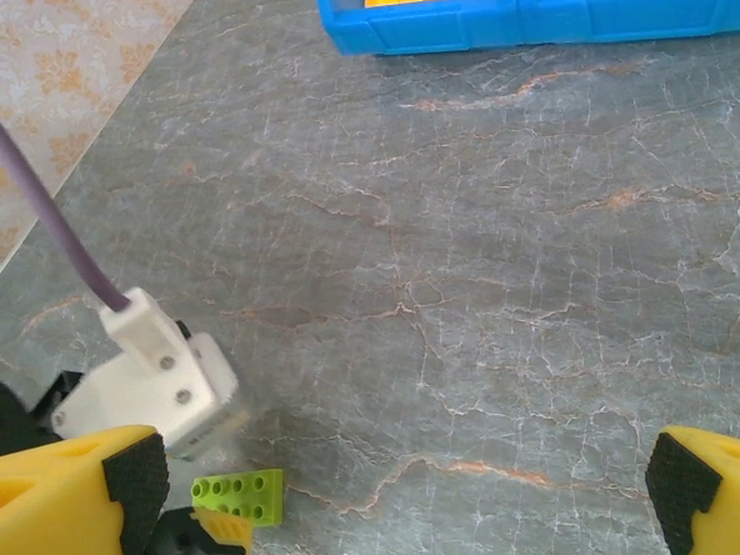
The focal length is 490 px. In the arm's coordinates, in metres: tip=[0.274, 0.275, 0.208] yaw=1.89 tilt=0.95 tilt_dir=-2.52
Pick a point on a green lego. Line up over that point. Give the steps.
Green lego: at (251, 494)
Where the gripper would land: (547, 475)
Gap right in the picture ~ -0.178 m
Gap up in the picture ~ -0.010 m
Picture right, in the arm's axes = (cos(yaw), sin(yaw)) = (cos(1.89), sin(1.89)) = (-0.314, 0.949)
Picture up, in the arm's axes = (-sin(yaw), cos(yaw)) = (-0.949, -0.314)
Move = gap right * picture right + gap up * picture up = -0.178 * (-0.314, 0.949) + (-0.010) * (-0.949, -0.314) = (0.065, -0.166) m
Goal = tip + move = (0.274, 0.275) + (0.065, -0.166) = (0.339, 0.109) m
Length of the move = sqrt(0.065**2 + (-0.166)**2) = 0.178 m
Lined up to begin with (within 0.02 m)? 0.178 >= 0.02, so no
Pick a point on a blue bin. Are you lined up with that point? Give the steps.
Blue bin: at (531, 9)
Where the gripper would land: (547, 475)
Gap right in the picture ~ 0.032 m (as if seen from straight overhead; perspective puts the point's pixel left of the landing spot)
Gap up in the picture ~ 0.268 m
Picture right, in the arm's axes = (cos(yaw), sin(yaw)) = (cos(1.89), sin(1.89)) = (-0.314, 0.949)
Picture up, in the arm's axes = (-sin(yaw), cos(yaw)) = (-0.949, -0.314)
Move = gap right * picture right + gap up * picture up = 0.032 * (-0.314, 0.949) + 0.268 * (-0.949, -0.314) = (-0.264, -0.054) m
Goal = tip + move = (0.274, 0.275) + (-0.264, -0.054) = (0.010, 0.221) m
Length of the move = sqrt((-0.264)**2 + (-0.054)**2) = 0.269 m
Lined up (within 0.02 m)? 0.269 >= 0.02, so no
